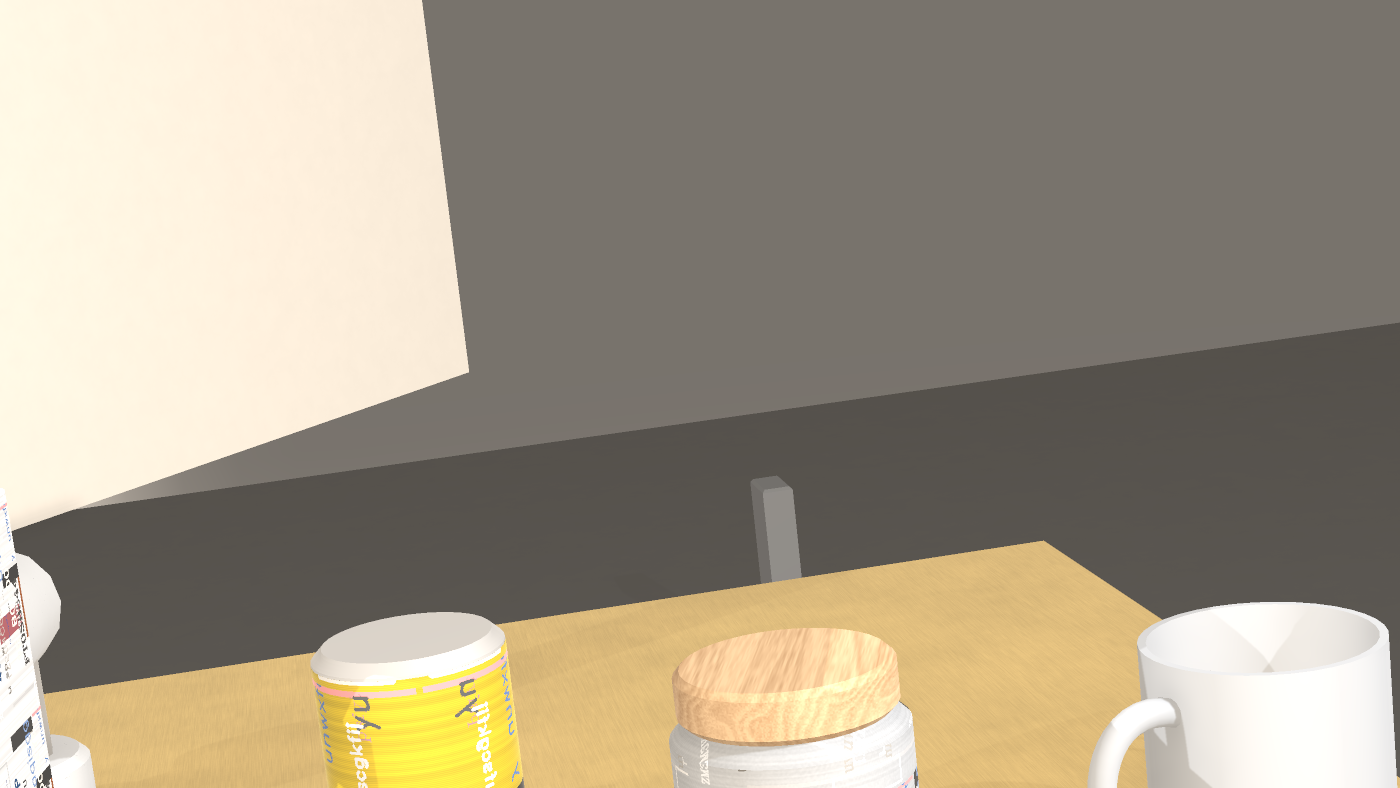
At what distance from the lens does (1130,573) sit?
11.770ft

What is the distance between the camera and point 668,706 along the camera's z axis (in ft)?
3.500

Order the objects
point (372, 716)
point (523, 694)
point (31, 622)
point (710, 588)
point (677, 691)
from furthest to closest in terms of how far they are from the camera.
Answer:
1. point (710, 588)
2. point (523, 694)
3. point (31, 622)
4. point (372, 716)
5. point (677, 691)

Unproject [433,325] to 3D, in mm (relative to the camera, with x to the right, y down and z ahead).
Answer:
(-708, -182, 6102)

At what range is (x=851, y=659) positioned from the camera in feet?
2.097

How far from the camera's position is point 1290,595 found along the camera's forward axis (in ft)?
11.090

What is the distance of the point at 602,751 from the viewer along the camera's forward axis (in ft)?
3.327

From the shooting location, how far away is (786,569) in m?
3.157

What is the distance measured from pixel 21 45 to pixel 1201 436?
2.575 metres

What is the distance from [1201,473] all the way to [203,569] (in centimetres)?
185.4

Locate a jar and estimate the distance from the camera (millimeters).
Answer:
[792,713], 616 millimeters

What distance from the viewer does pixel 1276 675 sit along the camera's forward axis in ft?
2.471

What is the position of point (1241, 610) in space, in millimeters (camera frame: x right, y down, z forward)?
(197, 79, 833)

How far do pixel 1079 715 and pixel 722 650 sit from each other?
37.3 centimetres

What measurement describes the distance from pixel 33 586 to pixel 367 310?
16.166ft

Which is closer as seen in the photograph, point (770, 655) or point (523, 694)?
point (770, 655)

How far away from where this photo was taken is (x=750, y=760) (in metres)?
0.620
